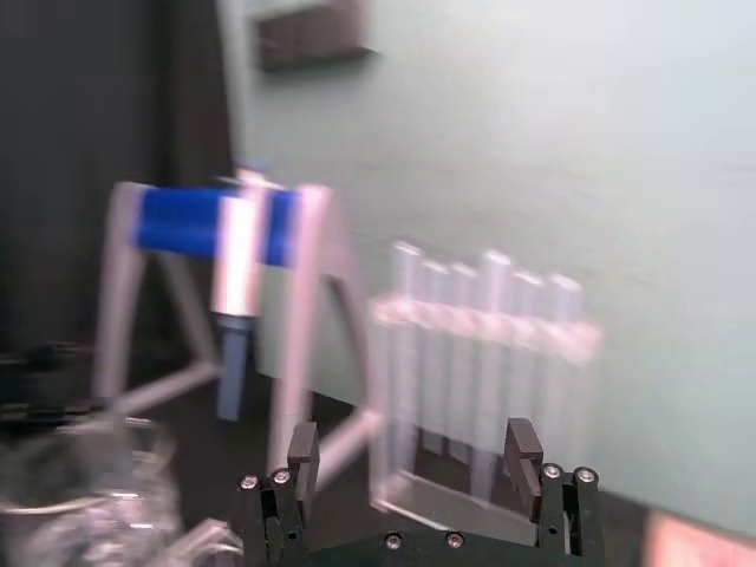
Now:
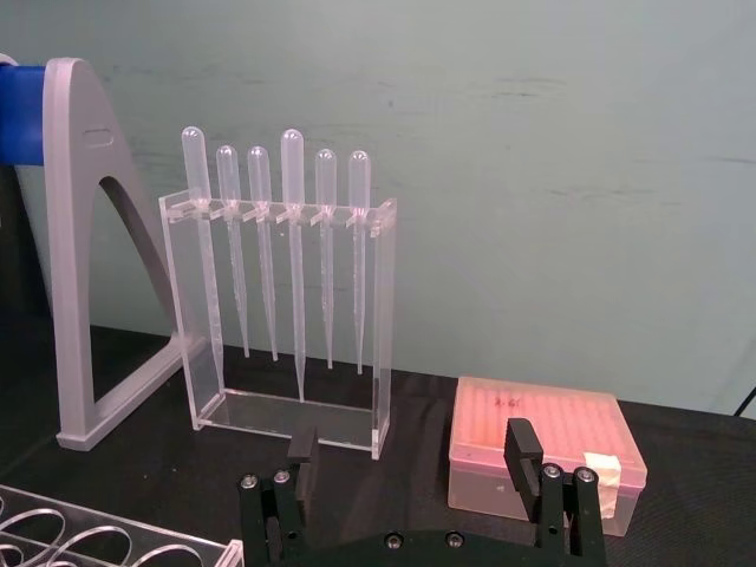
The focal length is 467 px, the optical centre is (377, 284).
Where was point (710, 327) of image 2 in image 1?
out of view
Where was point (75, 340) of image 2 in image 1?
[296, 412]
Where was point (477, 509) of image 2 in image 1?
out of view
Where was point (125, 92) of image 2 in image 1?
[346, 186]
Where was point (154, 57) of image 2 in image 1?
[372, 157]
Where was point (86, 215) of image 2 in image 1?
[317, 310]
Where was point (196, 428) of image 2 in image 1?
[379, 508]
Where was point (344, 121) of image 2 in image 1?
[540, 212]
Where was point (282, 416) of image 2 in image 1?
[461, 514]
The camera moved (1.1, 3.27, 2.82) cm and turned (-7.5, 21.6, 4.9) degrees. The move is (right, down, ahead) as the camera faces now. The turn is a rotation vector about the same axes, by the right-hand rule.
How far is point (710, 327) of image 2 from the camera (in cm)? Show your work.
Match in image 1: out of view, so can't triangulate
Depth ≈ 69.0 cm
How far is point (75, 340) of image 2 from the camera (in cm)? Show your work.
Match in image 1: (296, 412)
Lens distortion: small
Corrected for the turn = (296, 412) rotated by (7.5, -21.6, -4.9) degrees = (108, 377)
Shift in y = 377 − 340 = 37 px
Pixels from centre = 377 − 284 = 93 px
Depth = (focal length × move down − pixels from centre × move ahead) / shift = (467 × 3.27 − 93 × 2.82) / 37 = (1527.09 − 262.26) / 37 = 1264.83 / 37 = 34.2 cm
